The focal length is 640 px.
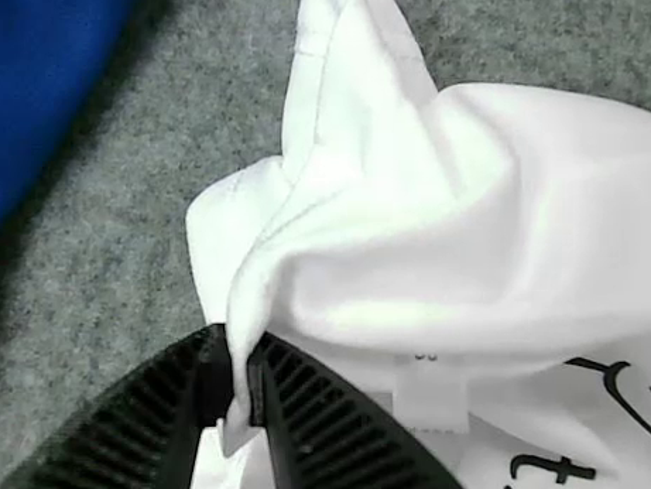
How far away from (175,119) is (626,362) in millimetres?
125

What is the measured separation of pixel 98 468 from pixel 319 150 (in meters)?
0.082

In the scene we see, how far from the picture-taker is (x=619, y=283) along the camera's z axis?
0.458 ft

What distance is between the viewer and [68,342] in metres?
0.160

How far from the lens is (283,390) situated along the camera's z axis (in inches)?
4.21

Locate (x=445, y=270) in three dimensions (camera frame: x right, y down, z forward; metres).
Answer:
(0.025, 0.005, 0.137)

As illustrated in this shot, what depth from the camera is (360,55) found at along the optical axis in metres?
0.144

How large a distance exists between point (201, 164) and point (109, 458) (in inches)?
3.70

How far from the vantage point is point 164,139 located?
0.546ft

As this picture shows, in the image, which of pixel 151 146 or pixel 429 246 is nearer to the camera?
pixel 429 246

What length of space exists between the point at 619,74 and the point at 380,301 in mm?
94

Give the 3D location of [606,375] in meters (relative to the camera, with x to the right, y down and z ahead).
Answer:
(0.065, 0.030, 0.158)

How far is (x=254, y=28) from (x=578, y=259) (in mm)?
99

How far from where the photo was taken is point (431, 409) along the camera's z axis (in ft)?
0.478

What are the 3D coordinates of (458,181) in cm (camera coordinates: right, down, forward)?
(2.7, -1.3, 13.5)

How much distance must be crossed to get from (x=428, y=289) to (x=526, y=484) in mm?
55

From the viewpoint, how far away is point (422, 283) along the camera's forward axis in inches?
5.41

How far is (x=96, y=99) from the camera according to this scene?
0.166 m

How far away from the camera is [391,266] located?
13.5 centimetres
